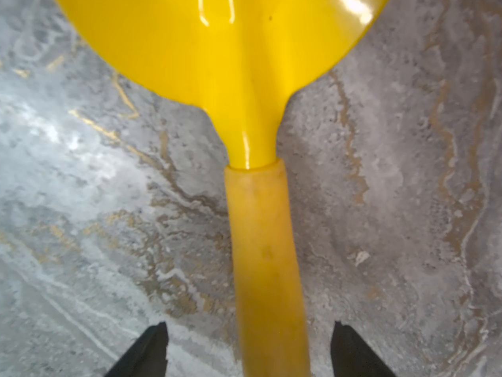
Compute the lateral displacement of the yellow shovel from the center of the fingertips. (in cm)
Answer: left: 0.7 cm
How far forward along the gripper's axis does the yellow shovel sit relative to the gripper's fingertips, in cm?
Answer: 1.1 cm
